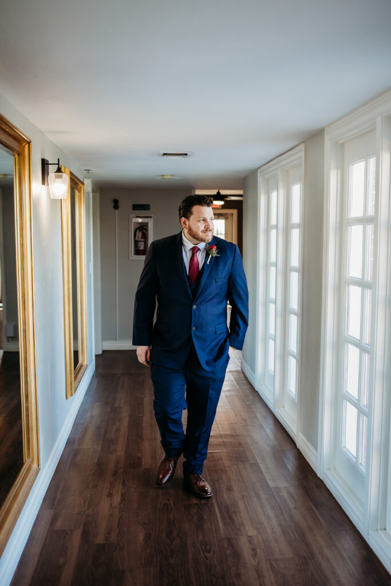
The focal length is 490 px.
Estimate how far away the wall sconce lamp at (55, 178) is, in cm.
309.4
